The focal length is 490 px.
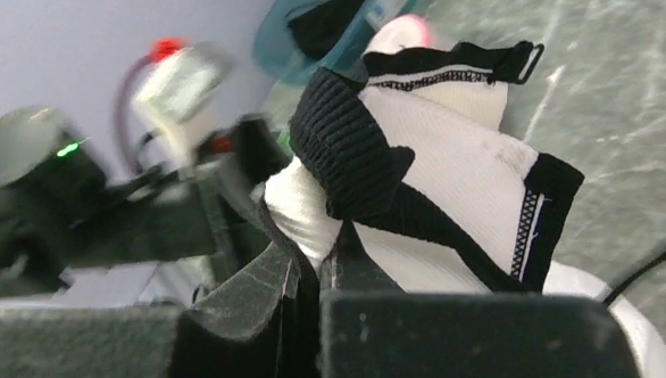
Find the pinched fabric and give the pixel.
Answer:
(443,186)

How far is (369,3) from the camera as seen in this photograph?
0.625 metres

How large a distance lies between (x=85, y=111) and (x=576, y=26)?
0.660 metres

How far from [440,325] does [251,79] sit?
86.3cm

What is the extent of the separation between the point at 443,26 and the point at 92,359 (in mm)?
657

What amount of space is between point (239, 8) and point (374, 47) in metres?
0.356

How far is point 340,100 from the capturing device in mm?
109

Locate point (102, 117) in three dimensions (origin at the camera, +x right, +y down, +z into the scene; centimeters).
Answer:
(-34.7, -10.8, 74.1)

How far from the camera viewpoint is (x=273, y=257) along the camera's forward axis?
0.105 m

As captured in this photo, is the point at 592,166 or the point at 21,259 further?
the point at 592,166

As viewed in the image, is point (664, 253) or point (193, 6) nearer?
point (664, 253)

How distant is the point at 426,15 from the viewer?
664 mm

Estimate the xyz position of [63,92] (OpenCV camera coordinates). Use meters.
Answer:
(-0.386, -0.138, 0.701)

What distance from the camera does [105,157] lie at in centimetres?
75.5

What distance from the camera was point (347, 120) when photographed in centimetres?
10.8

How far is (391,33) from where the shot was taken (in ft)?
1.738

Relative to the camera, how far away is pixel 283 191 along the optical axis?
11.6cm

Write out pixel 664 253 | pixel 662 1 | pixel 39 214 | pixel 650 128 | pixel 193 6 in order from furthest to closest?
pixel 193 6 > pixel 662 1 > pixel 650 128 > pixel 664 253 > pixel 39 214
